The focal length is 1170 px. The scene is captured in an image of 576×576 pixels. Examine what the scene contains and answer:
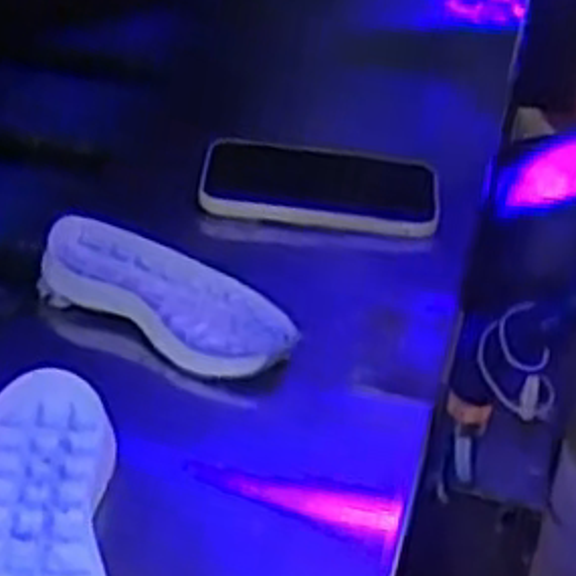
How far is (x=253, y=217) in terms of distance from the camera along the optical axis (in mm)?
757

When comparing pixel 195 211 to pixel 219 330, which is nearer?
pixel 219 330

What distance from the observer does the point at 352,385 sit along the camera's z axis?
0.64 metres

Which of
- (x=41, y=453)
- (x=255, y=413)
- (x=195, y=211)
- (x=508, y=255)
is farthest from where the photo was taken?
(x=508, y=255)

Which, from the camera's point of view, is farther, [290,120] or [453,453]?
[290,120]

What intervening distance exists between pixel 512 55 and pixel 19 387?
23.38 inches

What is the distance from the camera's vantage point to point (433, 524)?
66.1 cm

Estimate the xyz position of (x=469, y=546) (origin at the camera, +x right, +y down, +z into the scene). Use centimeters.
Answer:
(10.2, 14.7, 67.8)

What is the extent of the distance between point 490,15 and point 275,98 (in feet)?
0.64

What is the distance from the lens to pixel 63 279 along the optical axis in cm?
66.8

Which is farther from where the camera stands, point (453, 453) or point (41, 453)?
point (453, 453)

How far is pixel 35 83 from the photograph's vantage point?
954mm

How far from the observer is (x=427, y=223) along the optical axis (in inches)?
29.70

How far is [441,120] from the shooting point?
99.1 centimetres

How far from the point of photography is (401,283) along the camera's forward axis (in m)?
0.71

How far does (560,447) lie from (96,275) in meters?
0.28

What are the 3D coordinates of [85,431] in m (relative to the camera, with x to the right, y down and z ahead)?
(-0.102, 0.072, 0.582)

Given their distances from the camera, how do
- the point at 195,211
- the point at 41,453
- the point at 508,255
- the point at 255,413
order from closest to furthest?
the point at 41,453 → the point at 255,413 → the point at 195,211 → the point at 508,255

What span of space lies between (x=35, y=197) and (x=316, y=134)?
0.948ft

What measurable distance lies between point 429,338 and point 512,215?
47.1 cm

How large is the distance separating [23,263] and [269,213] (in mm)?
175

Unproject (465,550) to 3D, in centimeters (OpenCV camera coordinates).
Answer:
(10.0, 14.9, 67.8)

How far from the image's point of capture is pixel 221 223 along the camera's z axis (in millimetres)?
764
